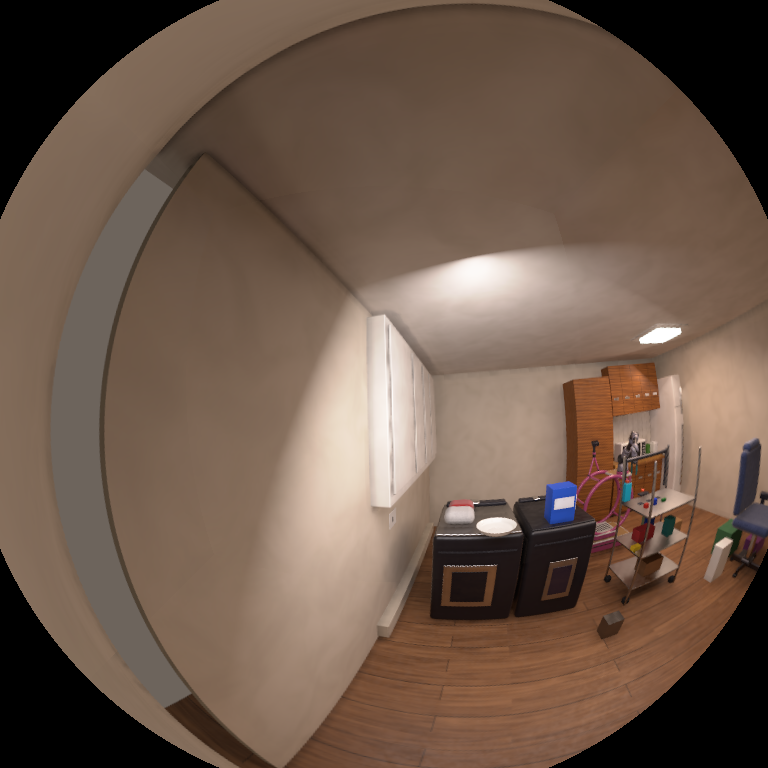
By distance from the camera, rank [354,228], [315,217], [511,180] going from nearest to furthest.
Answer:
1. [511,180]
2. [315,217]
3. [354,228]

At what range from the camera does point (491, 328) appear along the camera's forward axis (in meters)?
2.139

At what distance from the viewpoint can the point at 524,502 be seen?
2.099 metres

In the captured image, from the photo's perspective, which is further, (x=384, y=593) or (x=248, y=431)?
(x=384, y=593)

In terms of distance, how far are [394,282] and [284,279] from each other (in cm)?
72.1

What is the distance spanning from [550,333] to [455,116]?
2352 millimetres

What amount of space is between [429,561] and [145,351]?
349.3cm

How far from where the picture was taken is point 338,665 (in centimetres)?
78.1

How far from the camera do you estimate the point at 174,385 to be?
0.459m

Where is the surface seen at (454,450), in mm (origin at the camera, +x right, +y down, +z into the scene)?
(1180, 1113, 4006)

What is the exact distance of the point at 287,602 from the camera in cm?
65.9

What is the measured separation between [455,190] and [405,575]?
3.117 metres

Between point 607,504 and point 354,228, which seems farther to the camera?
point 607,504

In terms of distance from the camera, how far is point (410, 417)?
2136mm

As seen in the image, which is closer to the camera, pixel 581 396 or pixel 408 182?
pixel 408 182

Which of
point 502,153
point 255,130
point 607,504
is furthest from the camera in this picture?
point 607,504

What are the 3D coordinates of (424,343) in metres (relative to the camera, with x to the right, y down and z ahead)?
(0.422, -0.422, 2.577)

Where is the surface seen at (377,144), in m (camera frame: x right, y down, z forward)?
(-0.020, -0.750, 0.535)

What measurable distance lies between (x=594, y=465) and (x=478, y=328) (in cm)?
301.3

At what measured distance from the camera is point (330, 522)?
1063 millimetres

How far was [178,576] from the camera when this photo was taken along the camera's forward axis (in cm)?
33.6

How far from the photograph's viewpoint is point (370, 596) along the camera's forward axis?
1345 millimetres

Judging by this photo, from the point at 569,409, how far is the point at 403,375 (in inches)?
123.19
